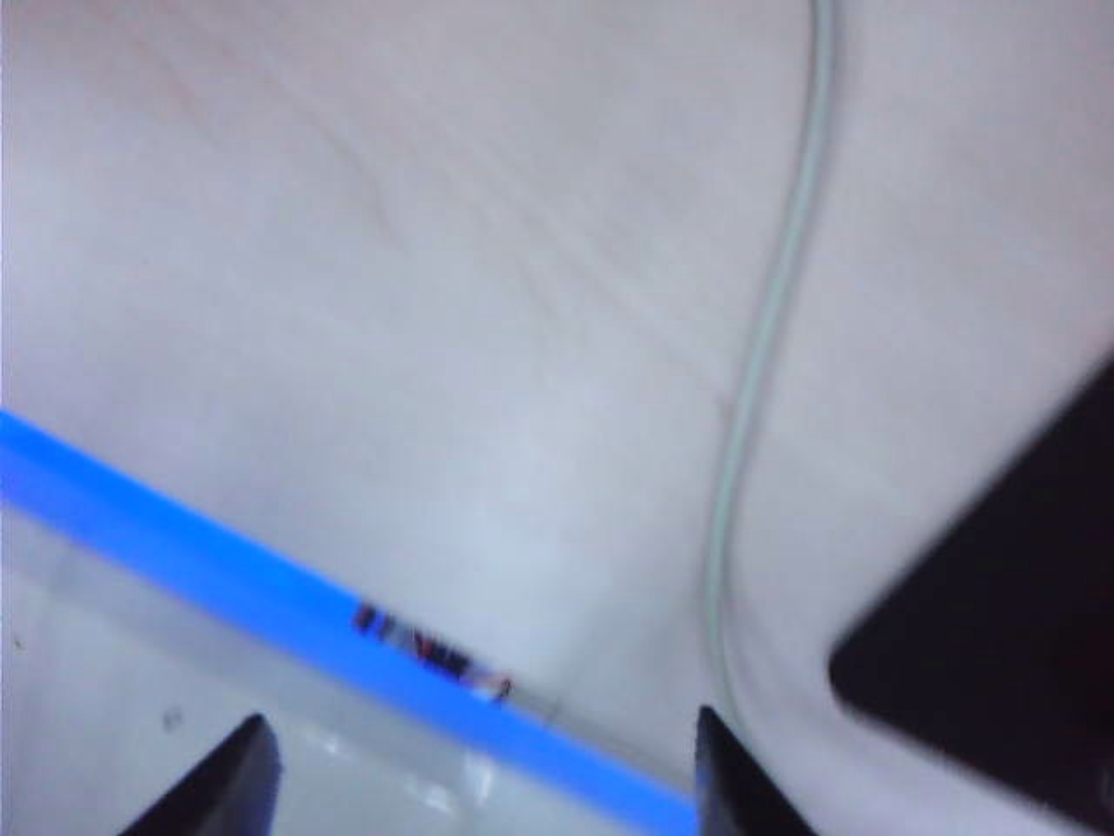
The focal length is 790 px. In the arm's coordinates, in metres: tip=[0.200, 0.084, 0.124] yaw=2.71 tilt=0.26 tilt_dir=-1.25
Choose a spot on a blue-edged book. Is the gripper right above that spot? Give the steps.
Blue-edged book: at (261, 584)
Spot straight below the gripper: (611, 430)
Offset right in the image ~ -0.097 m
Offset up in the image ~ -0.056 m
Image right, in the arm's axes = (cos(yaw), sin(yaw)) = (cos(2.71), sin(2.71)) = (-0.908, 0.418)
Image up, in the arm's axes = (-sin(yaw), cos(yaw)) = (-0.418, -0.908)
Move = offset right * image right + offset up * image up = -0.097 * (-0.908, 0.418) + (-0.056) * (-0.418, -0.908) = (0.111, 0.010) m
New position = tip + move = (0.200, 0.084) + (0.111, 0.010) = (0.311, 0.094) m
Length of the move = sqrt(0.111**2 + 0.010**2) = 0.111 m
Lined up (within 0.02 m)? 0.111 >= 0.02, so no
